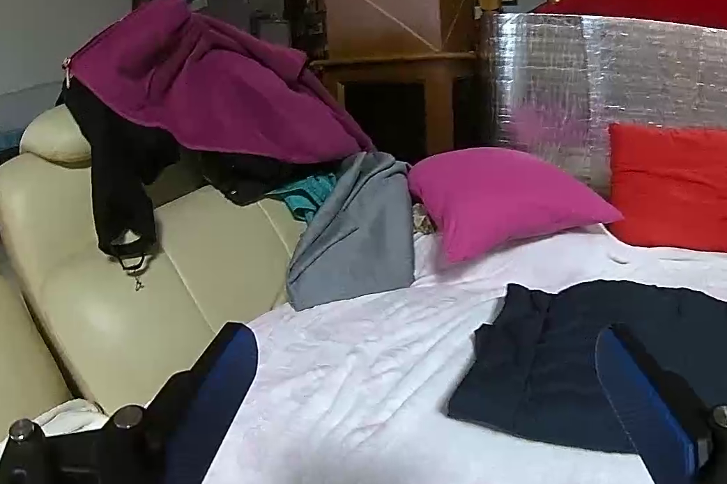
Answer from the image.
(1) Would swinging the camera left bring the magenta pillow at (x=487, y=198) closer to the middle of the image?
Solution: No.
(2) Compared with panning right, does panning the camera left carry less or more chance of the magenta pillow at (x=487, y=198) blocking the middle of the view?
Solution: Less.
